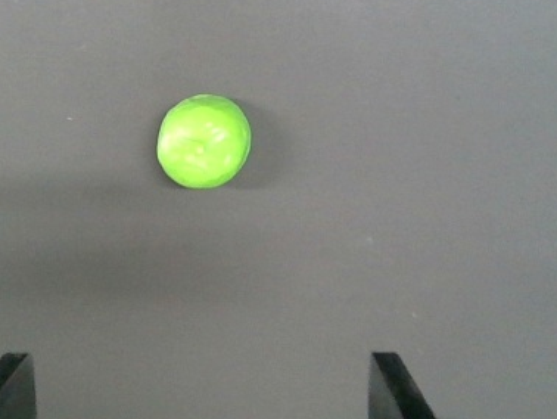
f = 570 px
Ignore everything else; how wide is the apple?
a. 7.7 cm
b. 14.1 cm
a
